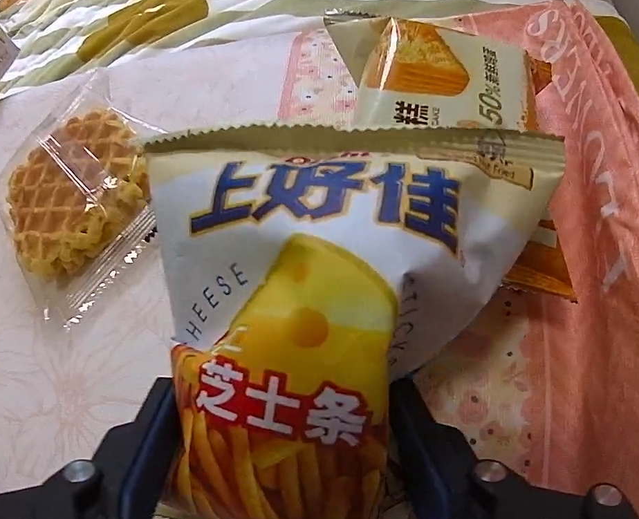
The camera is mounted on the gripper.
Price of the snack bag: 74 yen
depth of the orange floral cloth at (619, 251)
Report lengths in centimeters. 11.2 cm
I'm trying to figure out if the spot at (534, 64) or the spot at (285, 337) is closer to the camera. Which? the spot at (285, 337)
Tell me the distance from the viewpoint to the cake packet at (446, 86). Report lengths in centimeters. 12.8 cm
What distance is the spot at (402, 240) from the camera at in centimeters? 8.2 cm
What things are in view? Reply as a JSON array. ["cheese sticks bag", "wrapped waffle", "cake packet", "patterned cloth", "gripper jaws"]
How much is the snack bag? 74 yen
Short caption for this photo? Gripper holding a snack bag
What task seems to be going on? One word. Grasping
